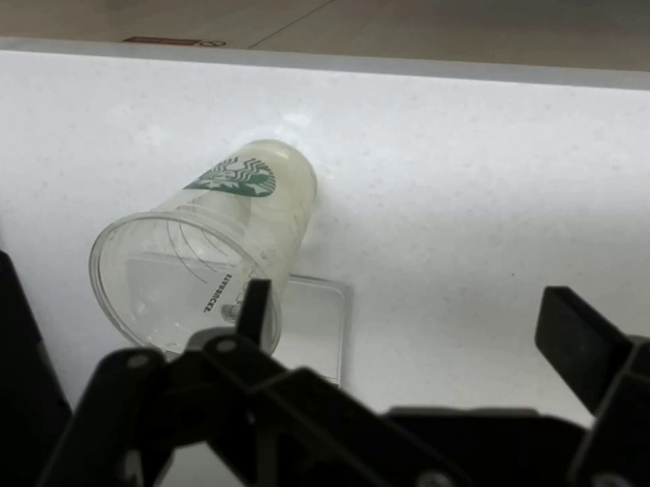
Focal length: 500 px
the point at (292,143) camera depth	13.0 inches
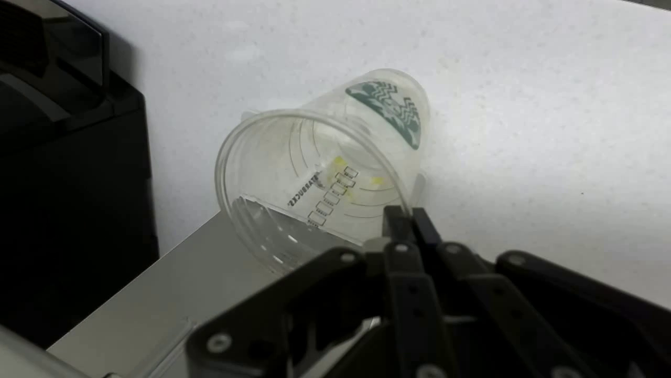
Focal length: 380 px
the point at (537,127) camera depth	11.3 inches
